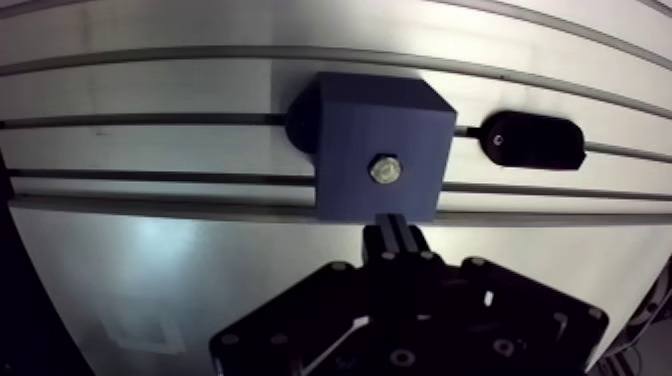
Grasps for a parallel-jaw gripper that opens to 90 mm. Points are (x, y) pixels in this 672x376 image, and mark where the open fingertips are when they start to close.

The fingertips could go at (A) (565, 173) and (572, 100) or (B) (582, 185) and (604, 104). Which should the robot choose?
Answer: A

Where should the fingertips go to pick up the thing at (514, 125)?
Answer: [[528, 172], [543, 108]]

